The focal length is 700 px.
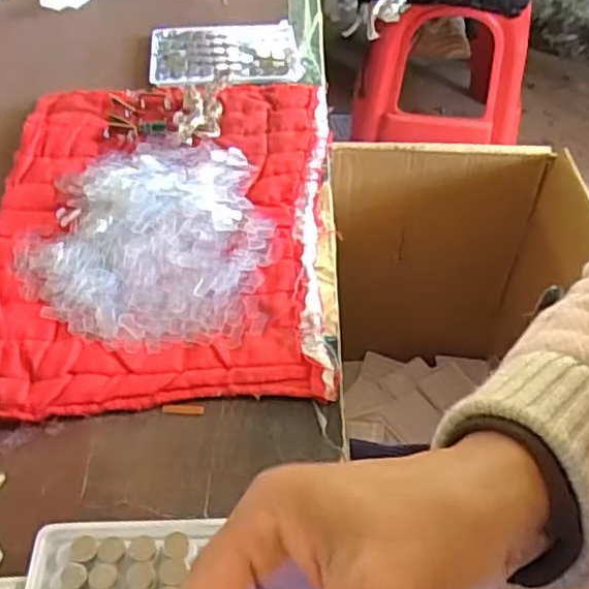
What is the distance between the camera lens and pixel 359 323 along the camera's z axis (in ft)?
3.704

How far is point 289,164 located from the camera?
0.506 metres

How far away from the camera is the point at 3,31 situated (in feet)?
2.240

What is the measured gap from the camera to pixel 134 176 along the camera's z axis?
0.472 m

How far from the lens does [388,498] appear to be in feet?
0.722

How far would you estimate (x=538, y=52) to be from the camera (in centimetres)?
194.8

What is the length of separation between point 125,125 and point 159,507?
0.307 m

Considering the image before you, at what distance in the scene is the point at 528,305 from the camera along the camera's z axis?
37.83 inches

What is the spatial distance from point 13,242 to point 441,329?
81.2cm

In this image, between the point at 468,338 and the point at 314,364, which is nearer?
the point at 314,364

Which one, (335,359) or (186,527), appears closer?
(186,527)

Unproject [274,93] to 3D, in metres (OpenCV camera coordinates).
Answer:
(-0.017, -0.167, 0.572)

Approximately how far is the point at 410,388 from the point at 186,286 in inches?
30.51

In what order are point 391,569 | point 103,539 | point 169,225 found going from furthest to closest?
point 169,225 > point 103,539 > point 391,569

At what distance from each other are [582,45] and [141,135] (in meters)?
1.843

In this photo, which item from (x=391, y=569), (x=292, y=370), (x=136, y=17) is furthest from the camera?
(x=136, y=17)

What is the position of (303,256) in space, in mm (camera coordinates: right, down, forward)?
(6, -24, 448)

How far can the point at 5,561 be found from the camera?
32.1cm

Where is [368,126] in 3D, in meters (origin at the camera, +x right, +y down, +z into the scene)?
(0.168, -0.382, 1.572)

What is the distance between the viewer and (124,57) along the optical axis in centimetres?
63.2

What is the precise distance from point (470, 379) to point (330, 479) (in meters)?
0.950

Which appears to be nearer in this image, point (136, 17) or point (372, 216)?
point (136, 17)

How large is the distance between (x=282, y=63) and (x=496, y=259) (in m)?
0.558
